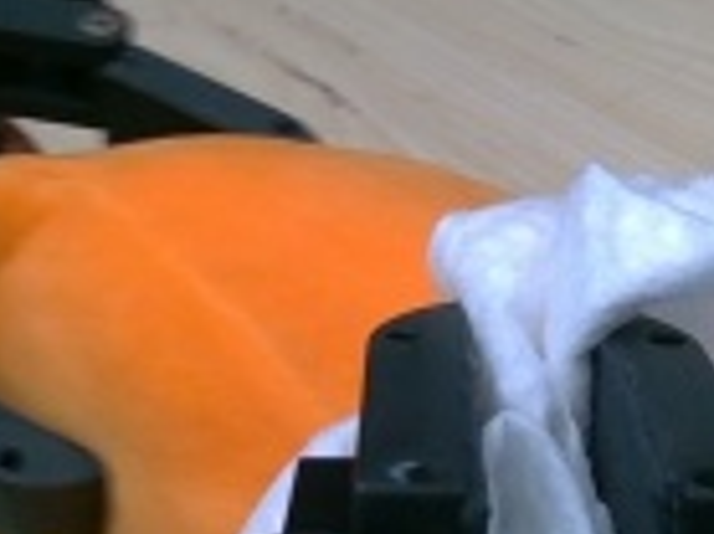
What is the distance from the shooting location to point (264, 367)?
110 mm

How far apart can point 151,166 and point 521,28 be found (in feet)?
0.954

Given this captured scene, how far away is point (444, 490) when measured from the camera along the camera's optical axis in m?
0.072

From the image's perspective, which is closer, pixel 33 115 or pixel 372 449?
pixel 372 449

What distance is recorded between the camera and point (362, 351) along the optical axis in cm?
11.1

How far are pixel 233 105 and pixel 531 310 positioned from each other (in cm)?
8.5

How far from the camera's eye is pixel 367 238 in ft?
0.410

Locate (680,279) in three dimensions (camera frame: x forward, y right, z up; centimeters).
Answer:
(9.3, 2.7, -0.1)

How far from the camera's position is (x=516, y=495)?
0.085m

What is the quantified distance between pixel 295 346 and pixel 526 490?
34 millimetres

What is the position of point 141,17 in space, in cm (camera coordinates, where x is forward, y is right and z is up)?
(47.3, -8.9, 10.3)

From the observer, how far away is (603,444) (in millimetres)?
89

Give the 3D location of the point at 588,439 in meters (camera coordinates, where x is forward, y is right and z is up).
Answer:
(0.093, 0.020, -0.015)

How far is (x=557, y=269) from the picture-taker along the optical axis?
105mm

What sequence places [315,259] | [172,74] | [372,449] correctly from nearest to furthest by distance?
[372,449], [315,259], [172,74]

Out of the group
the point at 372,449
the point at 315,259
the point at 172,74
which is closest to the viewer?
the point at 372,449

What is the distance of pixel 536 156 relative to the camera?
34.5cm

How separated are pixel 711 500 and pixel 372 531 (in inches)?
0.87

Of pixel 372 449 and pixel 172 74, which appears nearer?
pixel 372 449

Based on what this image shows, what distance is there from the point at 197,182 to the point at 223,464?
1.77 inches

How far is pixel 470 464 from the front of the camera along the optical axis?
7.6cm

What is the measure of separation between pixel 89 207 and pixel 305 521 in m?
0.070
